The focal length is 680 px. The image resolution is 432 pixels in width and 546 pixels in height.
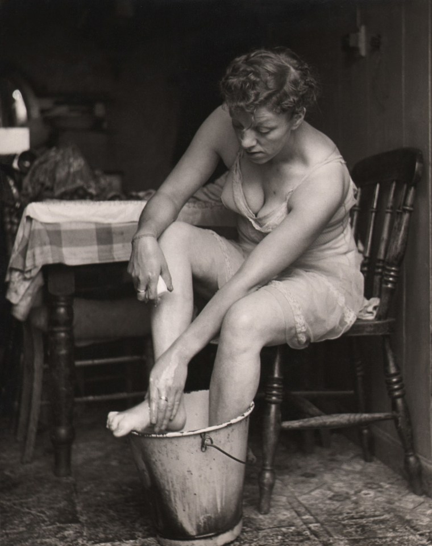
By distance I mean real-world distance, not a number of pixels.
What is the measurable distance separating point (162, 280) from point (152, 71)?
3464 mm

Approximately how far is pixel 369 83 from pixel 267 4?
1.41 m

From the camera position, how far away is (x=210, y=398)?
169 centimetres

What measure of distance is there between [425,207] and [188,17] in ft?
10.2

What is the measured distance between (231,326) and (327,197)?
0.46 metres

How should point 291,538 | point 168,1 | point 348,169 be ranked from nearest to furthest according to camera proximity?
point 291,538, point 348,169, point 168,1

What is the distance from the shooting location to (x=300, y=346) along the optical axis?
6.10ft

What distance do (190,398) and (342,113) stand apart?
1.42m

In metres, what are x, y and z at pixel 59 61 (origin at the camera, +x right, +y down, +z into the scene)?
(-1.10, -1.49, 4.79)

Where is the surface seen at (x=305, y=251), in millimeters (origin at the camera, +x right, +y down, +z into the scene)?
(258, -63, 1971)

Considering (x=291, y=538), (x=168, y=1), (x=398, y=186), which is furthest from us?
(x=168, y=1)

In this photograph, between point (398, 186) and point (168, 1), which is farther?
point (168, 1)

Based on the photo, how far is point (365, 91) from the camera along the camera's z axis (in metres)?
2.44

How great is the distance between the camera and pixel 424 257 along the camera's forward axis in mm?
2061

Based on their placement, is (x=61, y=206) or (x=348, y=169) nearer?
(x=61, y=206)

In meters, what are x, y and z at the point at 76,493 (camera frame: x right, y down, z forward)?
(-0.43, 0.68, 2.12)

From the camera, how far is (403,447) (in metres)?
2.07

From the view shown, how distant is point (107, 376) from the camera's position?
3.06m

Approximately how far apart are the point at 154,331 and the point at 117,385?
186 cm

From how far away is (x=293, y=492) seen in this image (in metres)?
2.05

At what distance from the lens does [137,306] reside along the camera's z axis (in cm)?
262

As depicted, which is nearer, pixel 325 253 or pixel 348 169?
pixel 325 253

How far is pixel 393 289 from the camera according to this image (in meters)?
2.07
